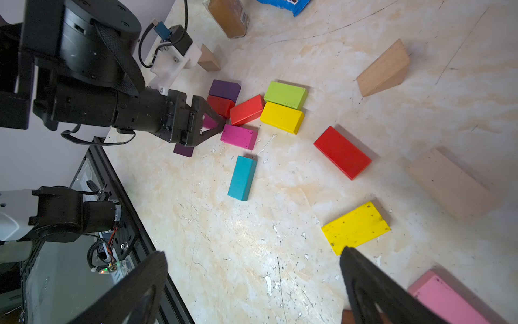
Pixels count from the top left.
how much further does the gripper need to advance to be level with the flat yellow block @ (356, 227)
A: 26.5 cm B: 4.6 cm C: 8.2 cm D: 14.8 cm
C
gripper has to go left to reach the flat yellow block @ (356, 227)?
A: No B: Yes
A
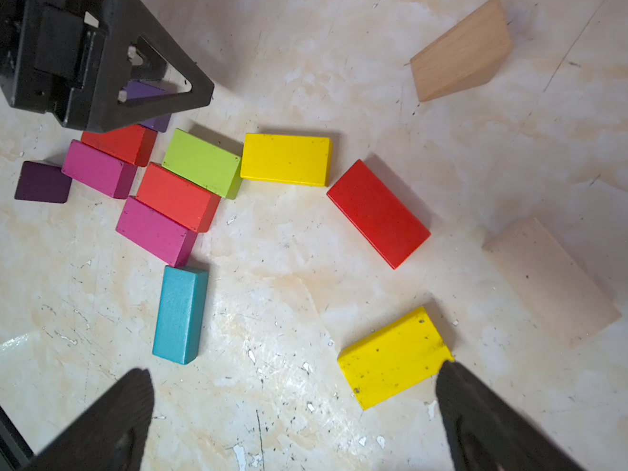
how much further does the gripper need to advance to be level with the yellow block @ (392, 355)
A: 6.9 cm B: 10.0 cm C: 4.8 cm D: 3.3 cm
A
gripper has to go left to reach the red block @ (378, 212)?
A: Yes B: No
B
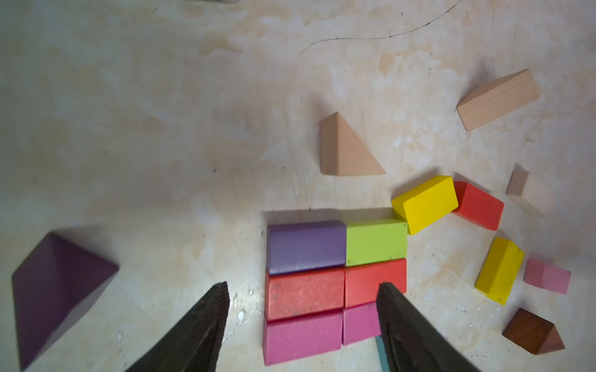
how much further does the gripper need to advance to be level with the block grid @ (335, 267)
A: 0.7 cm B: 2.8 cm C: 1.4 cm D: 5.5 cm
D
gripper has to go left to reach the block grid @ (335, 267)?
A: No B: Yes
A
